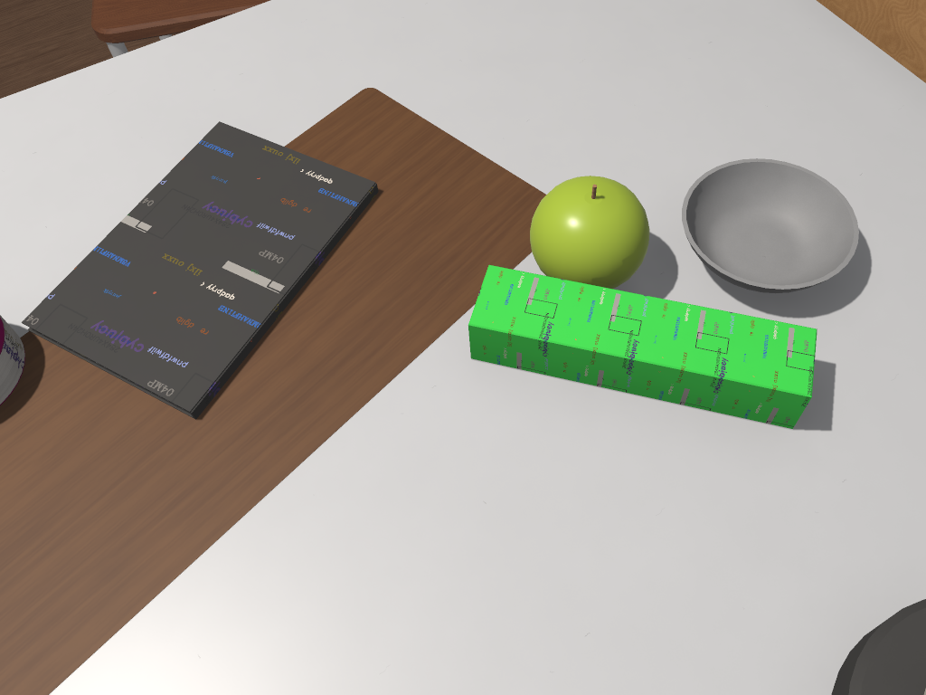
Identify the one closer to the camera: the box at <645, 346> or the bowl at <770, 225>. The box
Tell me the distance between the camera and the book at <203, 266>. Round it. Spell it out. Twenty-two inches
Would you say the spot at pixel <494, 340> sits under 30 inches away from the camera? Yes
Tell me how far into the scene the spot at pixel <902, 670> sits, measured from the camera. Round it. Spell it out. Fifteen inches
